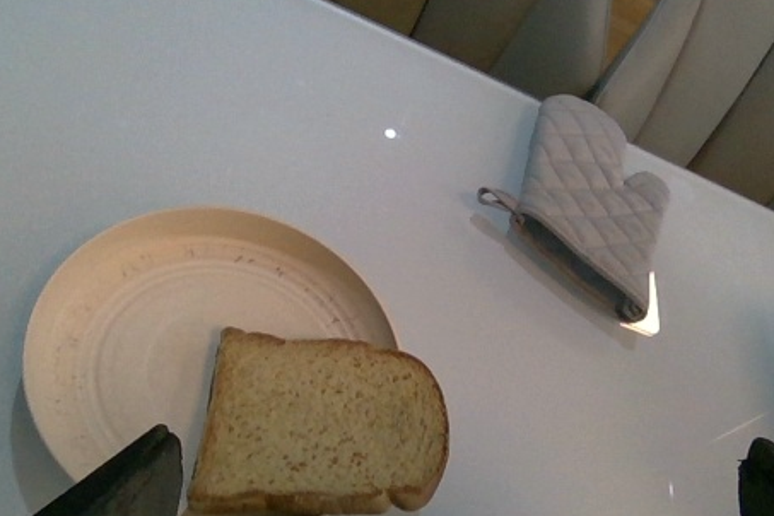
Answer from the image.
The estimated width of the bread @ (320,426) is 0.131 m.
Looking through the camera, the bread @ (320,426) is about 0.377 m away.
